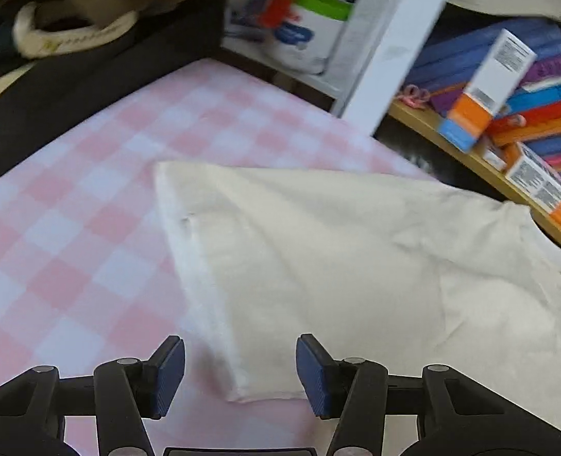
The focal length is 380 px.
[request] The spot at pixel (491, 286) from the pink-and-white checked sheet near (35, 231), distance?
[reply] 33.7 centimetres.
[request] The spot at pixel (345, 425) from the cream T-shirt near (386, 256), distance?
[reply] 20.8 centimetres.
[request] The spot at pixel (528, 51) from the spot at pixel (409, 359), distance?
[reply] 32.8 centimetres.
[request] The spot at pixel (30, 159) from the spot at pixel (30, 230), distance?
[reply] 6.4 centimetres.
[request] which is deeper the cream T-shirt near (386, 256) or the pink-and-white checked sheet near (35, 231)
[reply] The cream T-shirt.
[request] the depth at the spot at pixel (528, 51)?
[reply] 30.4 centimetres.
